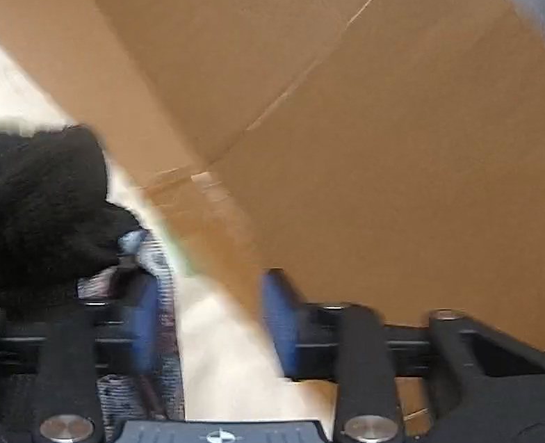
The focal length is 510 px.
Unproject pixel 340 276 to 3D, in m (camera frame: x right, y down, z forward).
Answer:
(0.041, 0.033, 0.305)

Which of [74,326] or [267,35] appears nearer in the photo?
[74,326]

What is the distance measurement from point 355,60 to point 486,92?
2.92 inches

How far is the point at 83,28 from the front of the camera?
13.38 inches

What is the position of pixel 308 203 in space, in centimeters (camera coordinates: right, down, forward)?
(2.1, -1.1, 30.7)

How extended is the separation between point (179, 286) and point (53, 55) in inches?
7.11

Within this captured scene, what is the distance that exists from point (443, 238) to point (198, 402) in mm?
146

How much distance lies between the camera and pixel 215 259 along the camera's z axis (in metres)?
0.30

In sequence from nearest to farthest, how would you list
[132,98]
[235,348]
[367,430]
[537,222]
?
[367,430] → [537,222] → [235,348] → [132,98]

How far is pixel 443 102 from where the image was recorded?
243 millimetres

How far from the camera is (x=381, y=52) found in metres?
0.26

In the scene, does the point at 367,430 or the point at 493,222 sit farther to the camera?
the point at 493,222

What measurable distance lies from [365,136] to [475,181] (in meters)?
0.07

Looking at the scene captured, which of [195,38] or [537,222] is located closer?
[537,222]

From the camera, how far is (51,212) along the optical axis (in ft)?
0.45

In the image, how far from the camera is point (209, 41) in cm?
32.1

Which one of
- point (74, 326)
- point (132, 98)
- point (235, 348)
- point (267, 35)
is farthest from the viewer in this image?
point (132, 98)

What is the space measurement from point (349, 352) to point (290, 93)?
0.23m

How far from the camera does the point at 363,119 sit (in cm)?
27.2

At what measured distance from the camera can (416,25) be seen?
0.788ft

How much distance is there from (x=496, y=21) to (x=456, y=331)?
18.4 centimetres

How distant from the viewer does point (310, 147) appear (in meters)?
0.30

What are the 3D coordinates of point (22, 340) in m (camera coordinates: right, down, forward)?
(-0.042, 0.022, 0.081)
